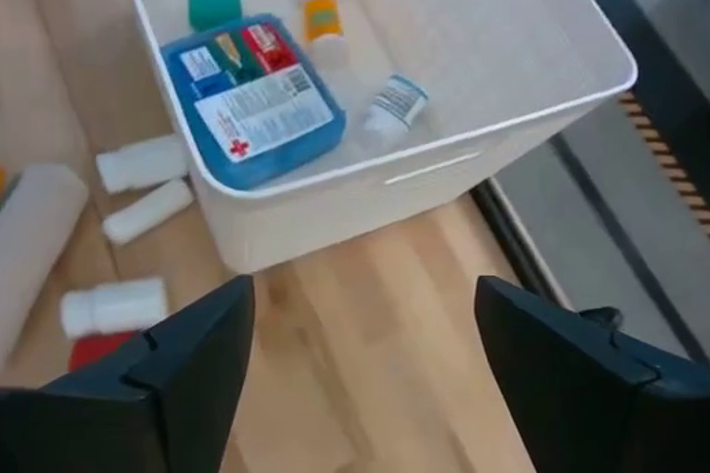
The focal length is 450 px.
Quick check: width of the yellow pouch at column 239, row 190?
No yellow pouch in view, so I can't say.
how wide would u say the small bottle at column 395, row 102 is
0.045 meters
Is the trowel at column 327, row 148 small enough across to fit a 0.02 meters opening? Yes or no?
I can't answer that: there isn't a trowel in the photo.
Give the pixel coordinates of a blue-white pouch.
column 252, row 96
